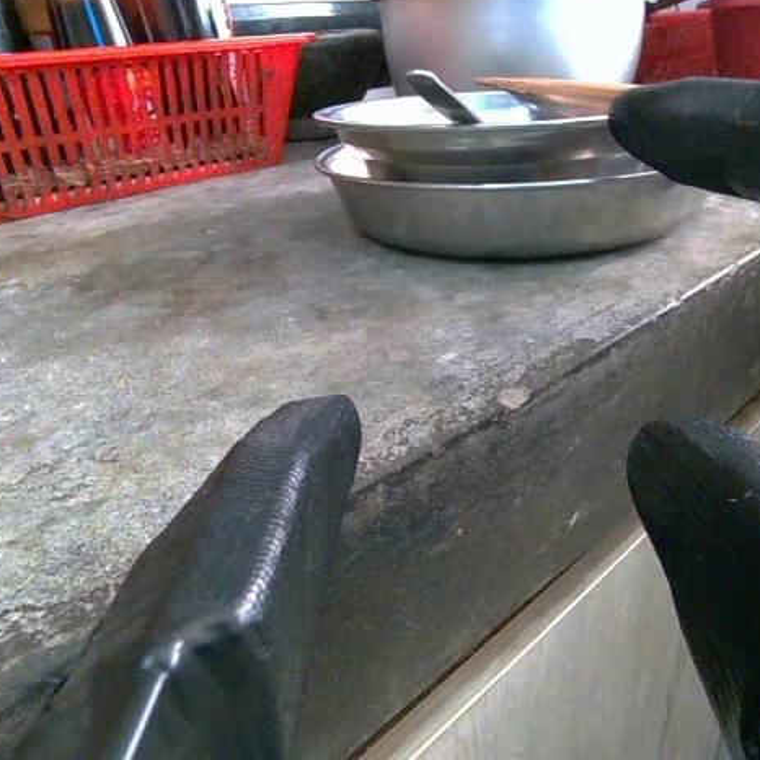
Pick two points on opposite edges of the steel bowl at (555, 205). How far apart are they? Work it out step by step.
Physical span ≈ 14.2 cm
Edges: (344, 201), (694, 209)
Apparent span = √((694 - 344)² + (209 - 201)²) = 350 px
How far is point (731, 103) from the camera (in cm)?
16.7
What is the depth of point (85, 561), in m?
0.120
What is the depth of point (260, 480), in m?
0.074
